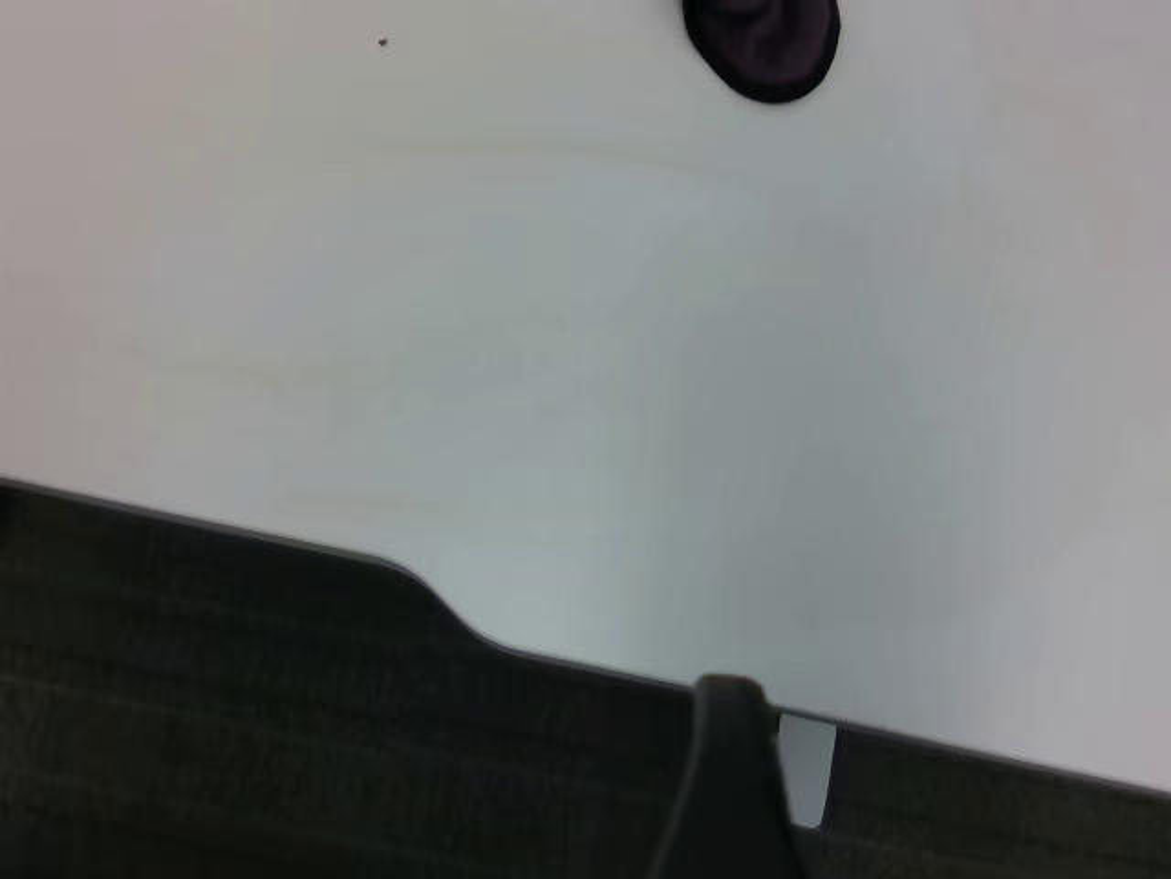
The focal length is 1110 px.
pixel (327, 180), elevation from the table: 0 in.
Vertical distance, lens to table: 18 in.
